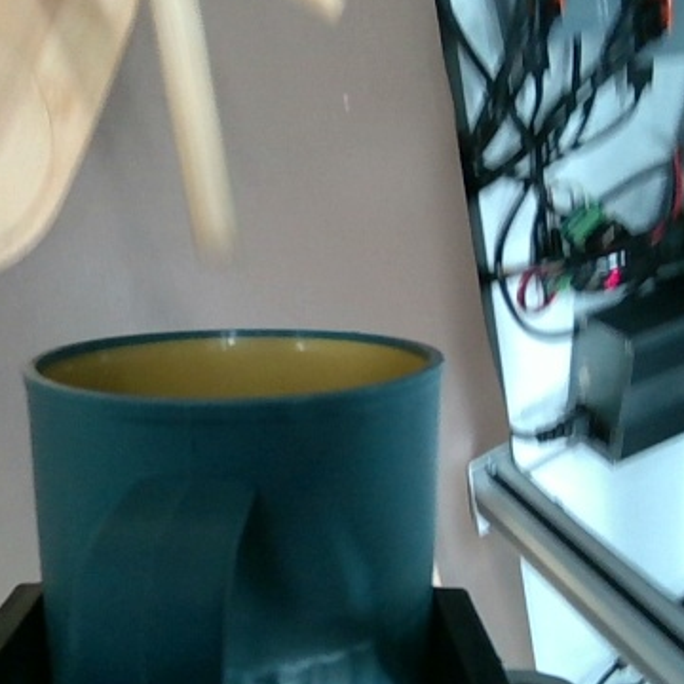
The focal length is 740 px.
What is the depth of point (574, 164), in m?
0.509
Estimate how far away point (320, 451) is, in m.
0.106
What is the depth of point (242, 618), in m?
0.106
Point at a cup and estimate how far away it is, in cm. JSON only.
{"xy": [236, 483], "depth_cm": 10.4}
